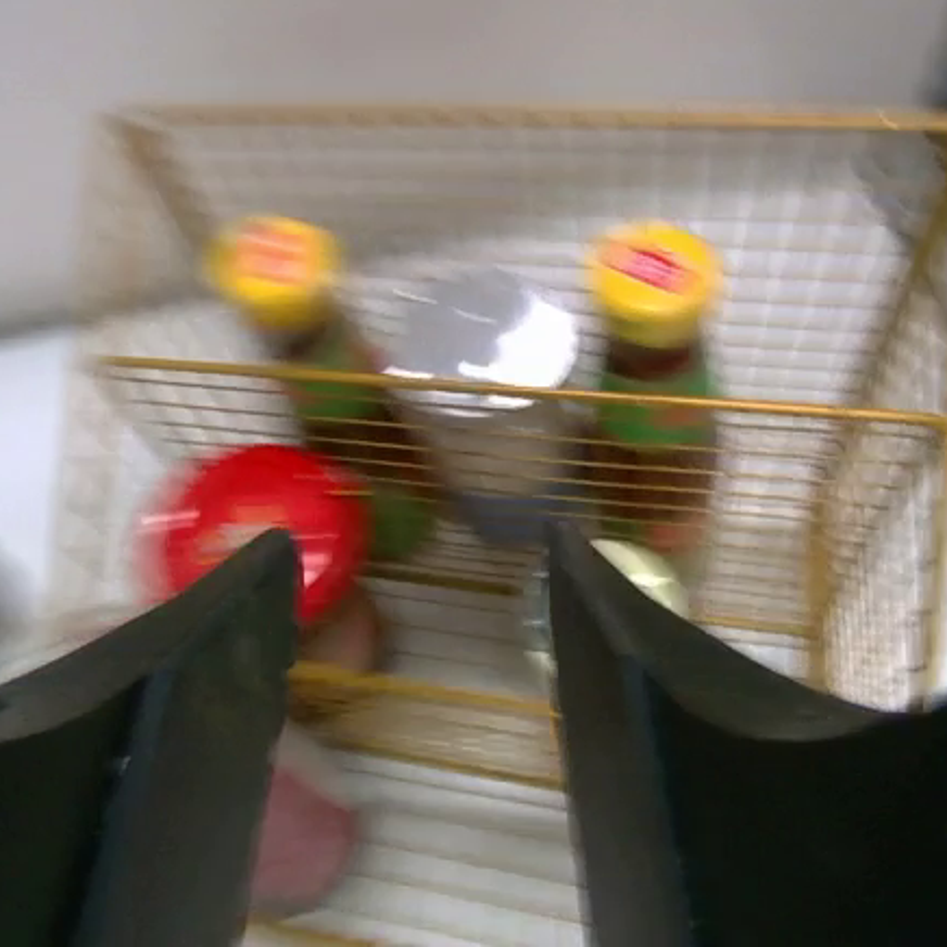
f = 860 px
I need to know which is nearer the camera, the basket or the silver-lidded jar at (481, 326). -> The silver-lidded jar
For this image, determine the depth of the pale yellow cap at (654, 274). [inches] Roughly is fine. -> 8 inches
